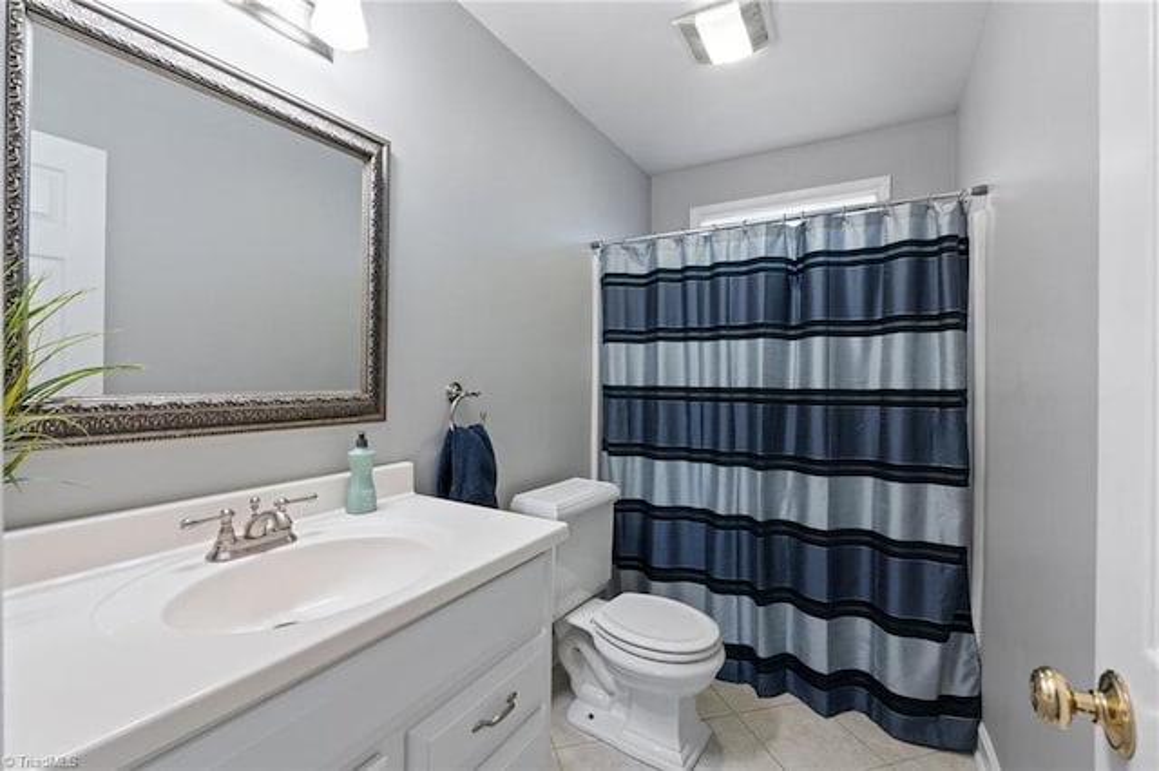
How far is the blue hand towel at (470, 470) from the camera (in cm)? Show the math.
Edges: (477, 422), (477, 505)
Actual size ≈ 23.9 cm
Apparent size = 505 - 422 = 83 px
Focal length ≈ 560 px
Distance from the camera = focal length × actual size / apparent size = 560 × 23.9 / 83 = 161.3 cm
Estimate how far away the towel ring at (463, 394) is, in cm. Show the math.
Edges: (454, 381), (454, 428)
Actual size ≈ 14.3 cm
Apparent size = 428 - 381 = 47 px
Distance from the camera = focal length × actual size / apparent size = 560 × 14.3 / 47 = 170.4 cm
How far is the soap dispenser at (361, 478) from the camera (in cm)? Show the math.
Edges: (361, 431), (361, 514)
Actual size ≈ 19.6 cm
Apparent size = 514 - 431 = 83 px
Distance from the camera = focal length × actual size / apparent size = 560 × 19.6 / 83 = 132.2 cm
